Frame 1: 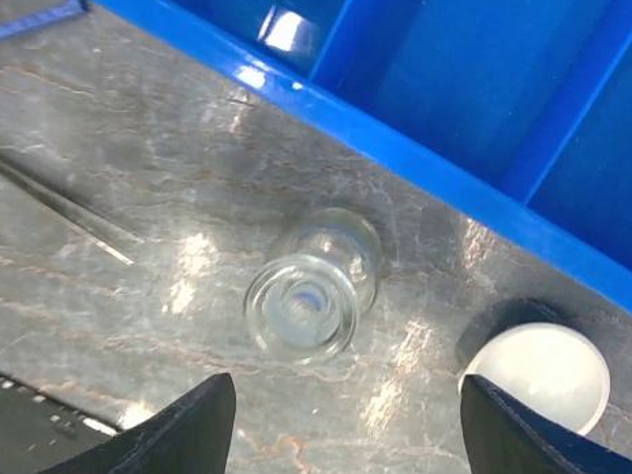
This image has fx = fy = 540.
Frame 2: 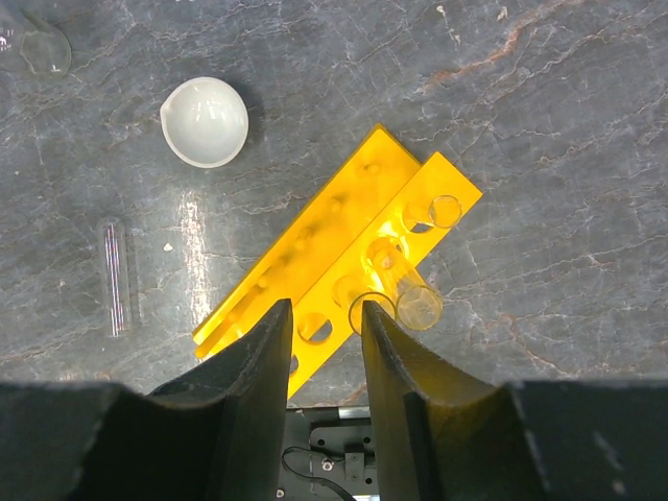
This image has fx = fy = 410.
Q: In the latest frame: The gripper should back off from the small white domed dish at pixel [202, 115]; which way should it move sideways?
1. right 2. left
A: 1
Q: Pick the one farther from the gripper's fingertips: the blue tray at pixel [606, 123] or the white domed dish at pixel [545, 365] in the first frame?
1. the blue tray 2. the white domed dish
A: 1
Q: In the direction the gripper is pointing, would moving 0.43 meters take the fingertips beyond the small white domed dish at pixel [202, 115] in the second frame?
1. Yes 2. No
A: 1
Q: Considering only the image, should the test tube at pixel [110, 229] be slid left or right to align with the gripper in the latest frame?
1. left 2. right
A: 2
